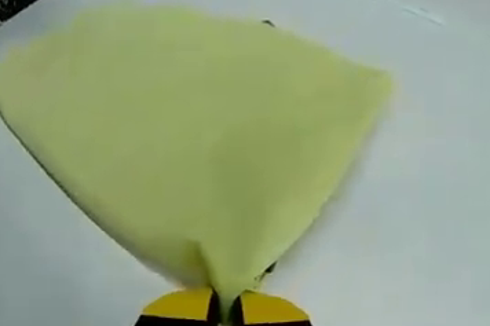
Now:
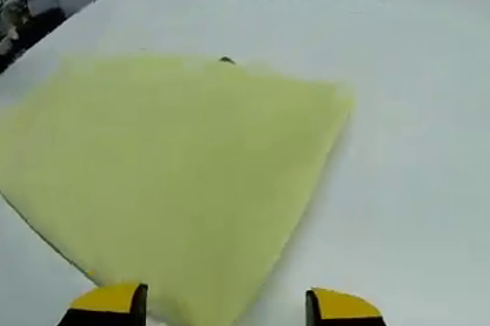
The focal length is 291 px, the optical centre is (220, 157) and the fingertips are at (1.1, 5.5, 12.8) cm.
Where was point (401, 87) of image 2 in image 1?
[436, 88]
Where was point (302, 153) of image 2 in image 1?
[341, 126]
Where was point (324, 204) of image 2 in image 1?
[357, 183]
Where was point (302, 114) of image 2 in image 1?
[343, 90]
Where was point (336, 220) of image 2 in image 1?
[368, 200]
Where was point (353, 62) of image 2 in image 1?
[392, 55]
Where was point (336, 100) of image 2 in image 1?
[379, 84]
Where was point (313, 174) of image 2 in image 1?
[350, 149]
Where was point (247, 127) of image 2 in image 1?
[287, 89]
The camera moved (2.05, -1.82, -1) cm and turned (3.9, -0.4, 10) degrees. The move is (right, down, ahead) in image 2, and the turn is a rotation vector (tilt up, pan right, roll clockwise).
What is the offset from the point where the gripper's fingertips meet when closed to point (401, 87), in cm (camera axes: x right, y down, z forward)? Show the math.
Same point in image 1: (436, 88)
Lens distortion: too large to triangulate
Estimated depth ~ 21.2 cm
Right of the camera ~ 15.7 cm
Down from the camera ~ -6.1 cm
Offset = (right, down, depth) - fingertips = (15.7, -6.1, 21.2) - (1.1, 5.5, 12.8) = (14.6, -11.6, 8.4) cm
Between the fingers? no
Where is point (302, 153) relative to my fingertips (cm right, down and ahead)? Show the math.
Same point in image 1: (341, 126)
Lens distortion: too large to triangulate
Estimated depth ~ 17.9 cm
Right of the camera ~ 5.2 cm
Down from the camera ~ -0.3 cm
Offset = (right, down, depth) - fingertips = (5.2, -0.3, 17.9) - (1.1, 5.5, 12.8) = (4.1, -5.8, 5.1) cm
Between the fingers? no
